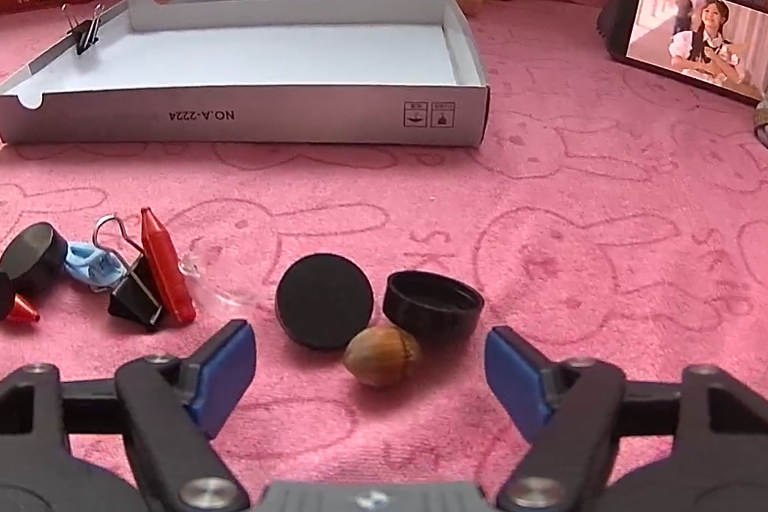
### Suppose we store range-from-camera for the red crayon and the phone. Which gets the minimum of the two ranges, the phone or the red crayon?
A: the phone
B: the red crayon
B

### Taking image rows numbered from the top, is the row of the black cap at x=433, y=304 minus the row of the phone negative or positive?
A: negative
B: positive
B

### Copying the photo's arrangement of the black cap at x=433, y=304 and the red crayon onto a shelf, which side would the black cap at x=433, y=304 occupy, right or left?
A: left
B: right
B

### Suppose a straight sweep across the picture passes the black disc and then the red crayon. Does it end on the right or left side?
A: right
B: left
B

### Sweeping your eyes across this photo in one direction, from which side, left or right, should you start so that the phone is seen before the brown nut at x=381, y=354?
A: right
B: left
A

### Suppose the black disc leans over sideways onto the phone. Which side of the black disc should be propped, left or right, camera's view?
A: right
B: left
A

